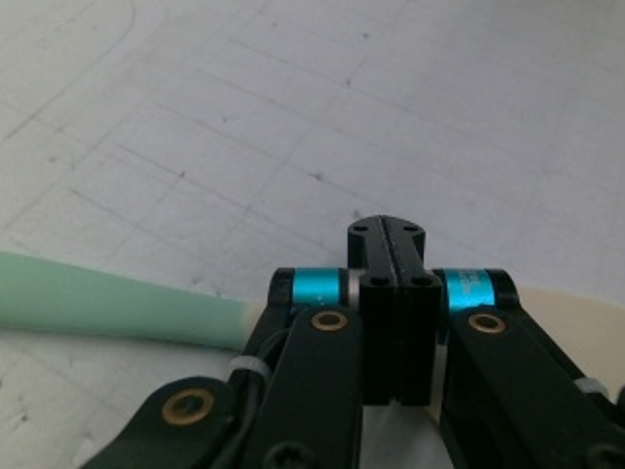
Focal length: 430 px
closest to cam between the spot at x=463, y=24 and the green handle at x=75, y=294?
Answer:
the green handle at x=75, y=294
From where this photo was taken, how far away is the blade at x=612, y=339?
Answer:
approx. 9.0 centimeters
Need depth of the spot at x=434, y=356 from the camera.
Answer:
approx. 7.5 centimeters
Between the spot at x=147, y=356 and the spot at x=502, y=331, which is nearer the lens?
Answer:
the spot at x=502, y=331
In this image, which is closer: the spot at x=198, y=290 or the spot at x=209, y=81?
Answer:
the spot at x=198, y=290
